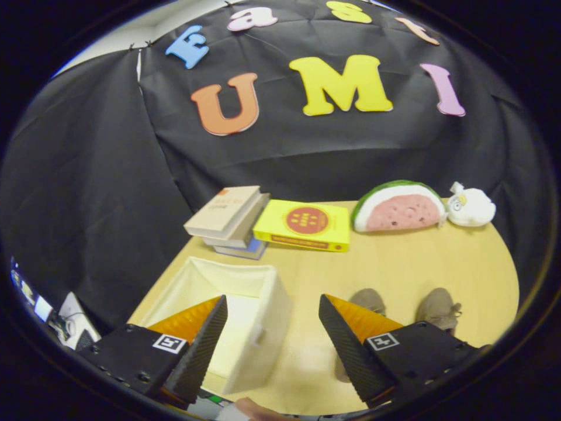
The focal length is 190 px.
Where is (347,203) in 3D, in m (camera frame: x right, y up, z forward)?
(0.253, 0.029, 0.675)

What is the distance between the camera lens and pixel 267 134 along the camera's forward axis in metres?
0.74

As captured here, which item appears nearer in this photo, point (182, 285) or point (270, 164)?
point (182, 285)

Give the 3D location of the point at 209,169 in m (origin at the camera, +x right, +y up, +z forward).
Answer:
(-0.354, 0.238, 0.877)

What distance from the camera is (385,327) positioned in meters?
0.08

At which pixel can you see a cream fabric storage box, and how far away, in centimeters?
(255,293), 37.1 centimeters

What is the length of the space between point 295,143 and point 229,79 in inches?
18.85

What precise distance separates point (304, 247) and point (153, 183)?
0.86m

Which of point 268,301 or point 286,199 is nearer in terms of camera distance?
point 268,301

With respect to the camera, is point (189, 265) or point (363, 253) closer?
point (189, 265)

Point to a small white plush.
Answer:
(471,206)

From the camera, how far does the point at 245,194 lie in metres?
0.68

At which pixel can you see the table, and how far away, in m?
(423, 264), 0.359 m

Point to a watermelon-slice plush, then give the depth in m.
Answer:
(398,207), 0.453 m

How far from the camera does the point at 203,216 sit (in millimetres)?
583

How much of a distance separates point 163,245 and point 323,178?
915 millimetres

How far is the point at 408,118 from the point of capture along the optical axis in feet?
1.75

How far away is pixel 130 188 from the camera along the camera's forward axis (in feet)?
2.37

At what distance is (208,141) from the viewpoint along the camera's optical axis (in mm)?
815

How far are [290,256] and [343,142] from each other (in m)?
0.54

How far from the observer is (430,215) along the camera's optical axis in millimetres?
429

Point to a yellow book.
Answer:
(304,224)
